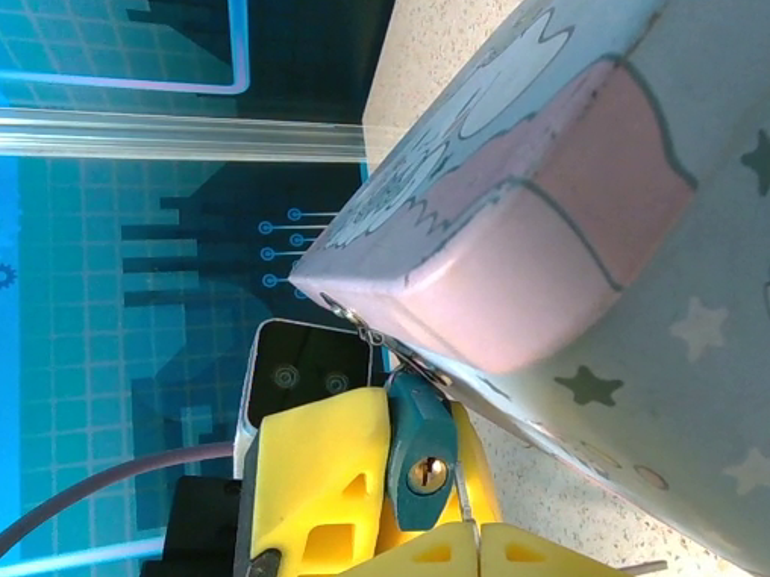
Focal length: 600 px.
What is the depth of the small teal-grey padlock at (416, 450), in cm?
12.4
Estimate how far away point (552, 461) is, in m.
0.335
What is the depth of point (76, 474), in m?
0.657
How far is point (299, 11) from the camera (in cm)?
60.9
